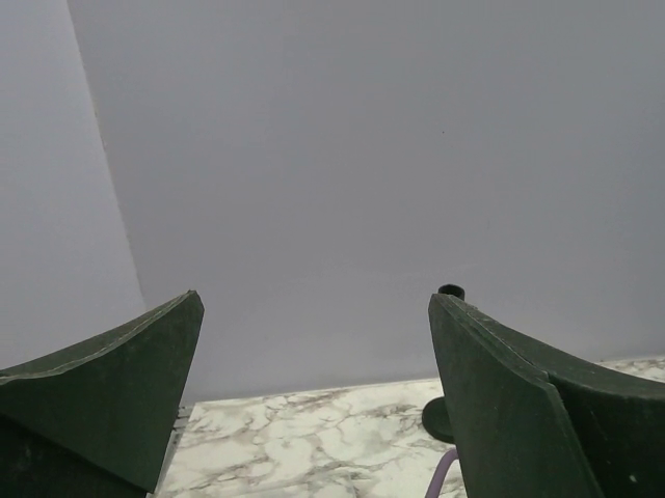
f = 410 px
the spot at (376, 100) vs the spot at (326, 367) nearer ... the spot at (376, 100)
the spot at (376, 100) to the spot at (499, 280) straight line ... 41.5 centimeters
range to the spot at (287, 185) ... 71.1 centimeters
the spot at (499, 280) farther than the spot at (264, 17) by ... 16.6 centimeters
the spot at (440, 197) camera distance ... 73.5 centimeters
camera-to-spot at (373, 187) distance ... 72.1 centimeters
